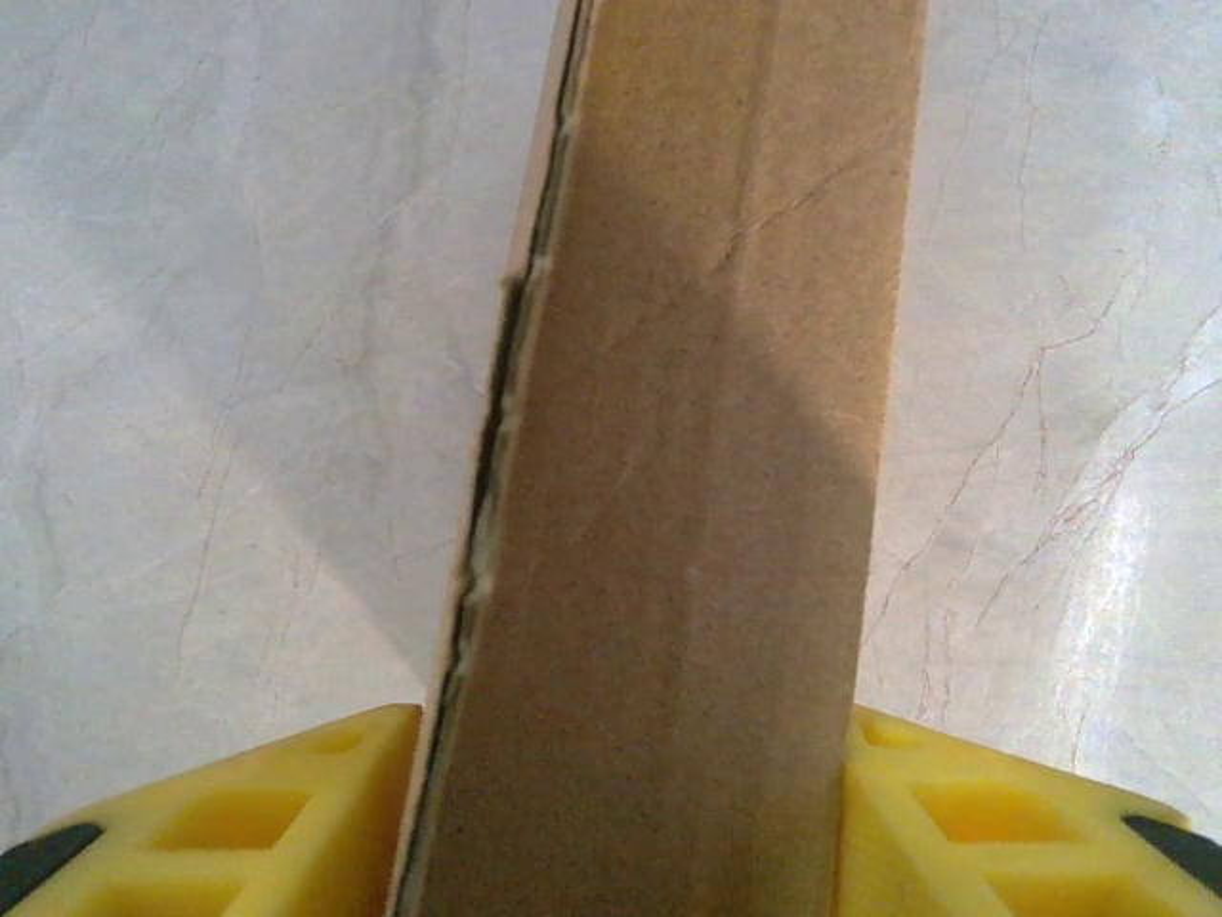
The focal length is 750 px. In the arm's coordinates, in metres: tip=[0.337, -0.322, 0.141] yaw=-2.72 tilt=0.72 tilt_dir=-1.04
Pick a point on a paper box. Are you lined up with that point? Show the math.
Paper box: pixel (707, 440)
Going straight down, the gripper lands at: (606, 744)
Error right in the picture ≈ 0.013 m
Error up in the picture ≈ 0.031 m
Picture right, in the arm's axes = (cos(yaw), sin(yaw)) = (cos(-2.72), sin(-2.72)) = (-0.912, -0.409)
Picture up, in the arm's axes = (-sin(yaw), cos(yaw)) = (0.409, -0.912)
Move = error right × picture right + error up × picture up = 0.013 × (-0.912, -0.409) + 0.031 × (0.409, -0.912) = (0.001, -0.034) m
Goal = tip + move = (0.337, -0.322) + (0.001, -0.034) = (0.338, -0.356) m
Distance to move = √(0.001² + (-0.034)²) = 0.034 m
Lined up (within 0.02 m)? 0.034 ≥ 0.02, so no
